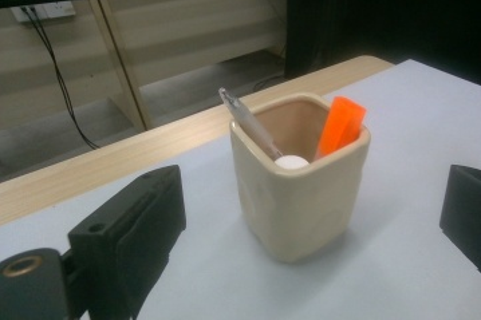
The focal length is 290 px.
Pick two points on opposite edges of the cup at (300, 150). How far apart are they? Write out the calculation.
True span ≈ 12.4 cm
Endpoints: (290, 95), (320, 246)
Apparent span = √((320 - 290)² + (246 - 95)²) = 154 px
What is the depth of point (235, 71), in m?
1.991
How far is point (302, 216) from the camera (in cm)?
19.2
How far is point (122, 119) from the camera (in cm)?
153.4
